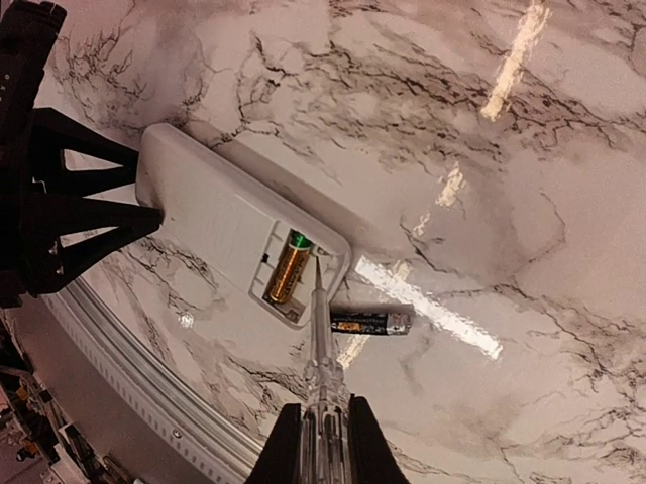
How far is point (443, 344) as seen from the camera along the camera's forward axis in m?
0.149

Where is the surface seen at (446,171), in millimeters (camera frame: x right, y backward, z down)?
(52, -129, -27)

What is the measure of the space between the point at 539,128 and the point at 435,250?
2.59 inches

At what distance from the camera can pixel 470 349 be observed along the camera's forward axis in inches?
5.63

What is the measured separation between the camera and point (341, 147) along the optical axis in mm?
146

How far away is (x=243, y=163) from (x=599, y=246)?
0.550 ft

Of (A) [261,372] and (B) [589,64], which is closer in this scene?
(B) [589,64]

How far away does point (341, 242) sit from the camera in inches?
5.84

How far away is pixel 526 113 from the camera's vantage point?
4.29 inches

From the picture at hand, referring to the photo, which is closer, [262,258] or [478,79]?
[478,79]

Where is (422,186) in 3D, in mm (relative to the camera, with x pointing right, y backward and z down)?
(43, -135, -22)

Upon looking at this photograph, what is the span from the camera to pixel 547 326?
0.408 ft

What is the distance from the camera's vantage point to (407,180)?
5.42 inches

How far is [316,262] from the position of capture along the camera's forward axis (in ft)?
0.502

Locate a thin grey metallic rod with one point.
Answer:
[321, 313]

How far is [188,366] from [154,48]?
0.740 feet

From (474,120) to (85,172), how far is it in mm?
216

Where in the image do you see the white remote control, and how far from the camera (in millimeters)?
(207, 212), 166 millimeters

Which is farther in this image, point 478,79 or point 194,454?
point 194,454

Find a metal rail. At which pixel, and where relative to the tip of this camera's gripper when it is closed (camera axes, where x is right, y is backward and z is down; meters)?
(131, 388), offset (-0.193, -0.211, 0.104)

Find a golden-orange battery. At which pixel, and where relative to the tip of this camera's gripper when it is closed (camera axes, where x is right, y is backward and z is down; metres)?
(288, 268), offset (-0.014, -0.061, -0.038)
